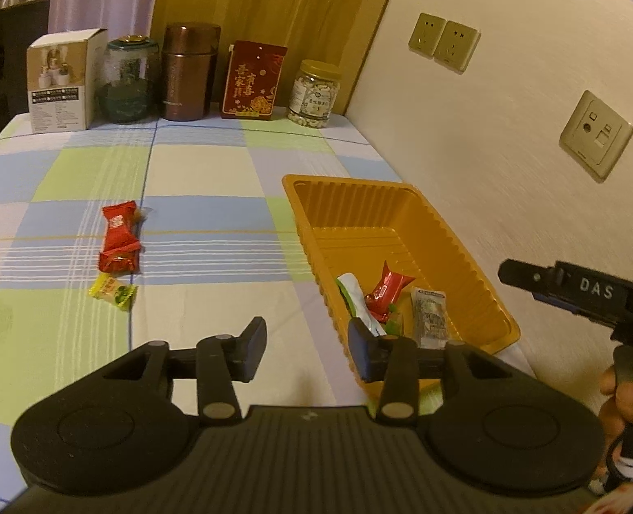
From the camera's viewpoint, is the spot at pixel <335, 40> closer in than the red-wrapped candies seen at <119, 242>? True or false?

false

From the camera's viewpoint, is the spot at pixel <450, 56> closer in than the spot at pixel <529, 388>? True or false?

false

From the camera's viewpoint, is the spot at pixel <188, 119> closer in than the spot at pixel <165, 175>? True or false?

false

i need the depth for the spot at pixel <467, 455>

4.4 cm

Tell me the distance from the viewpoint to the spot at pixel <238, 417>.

5.9 cm

